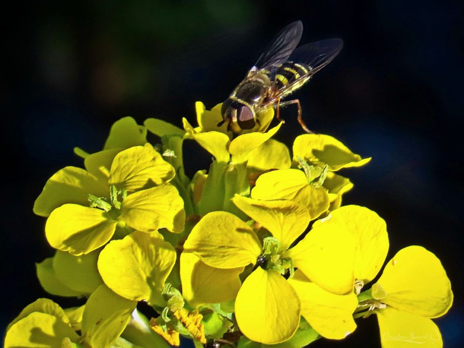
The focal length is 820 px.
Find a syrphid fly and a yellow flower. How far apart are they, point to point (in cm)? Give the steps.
Syrphid fly: at (277, 78), depth ≈ 6.1 cm
Yellow flower: at (269, 262), depth ≈ 4.7 cm
Gap across the image ≈ 1.2 cm
Depth gap = 6.1 - 4.7 = 1.4 cm
Distance = √(gap across the image² + depth gap²) = √(1.2² + 1.4²) = 1.8 cm
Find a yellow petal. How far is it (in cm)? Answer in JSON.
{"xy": [224, 241], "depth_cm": 4.5}
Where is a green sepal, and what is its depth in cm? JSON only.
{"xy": [213, 189], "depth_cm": 5.2}
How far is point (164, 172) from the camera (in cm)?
5.1
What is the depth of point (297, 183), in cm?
4.9
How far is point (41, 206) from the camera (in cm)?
5.1
